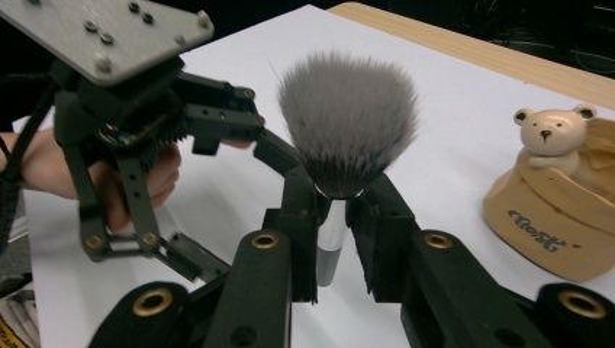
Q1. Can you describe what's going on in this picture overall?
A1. A black gripper is working over a table with a white surface, and a second mechanical gripper with a metal plate is on the left near a person's hand. A brown container decorated with a small bear figure sits on the right.

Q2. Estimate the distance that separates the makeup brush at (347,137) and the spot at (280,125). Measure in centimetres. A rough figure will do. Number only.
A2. 29

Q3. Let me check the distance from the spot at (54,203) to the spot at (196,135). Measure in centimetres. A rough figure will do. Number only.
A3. 22

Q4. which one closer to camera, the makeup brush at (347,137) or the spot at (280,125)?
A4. makeup brush at (347,137)

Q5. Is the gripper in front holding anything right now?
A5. Yes, it's holding a brush with fluffy grey bristles and a silvery handle between its jaws.

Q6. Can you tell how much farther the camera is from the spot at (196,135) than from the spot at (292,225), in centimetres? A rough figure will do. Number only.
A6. 11

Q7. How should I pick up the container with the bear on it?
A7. Grip it by its brown body rather than by the little bear, which could be fragile.

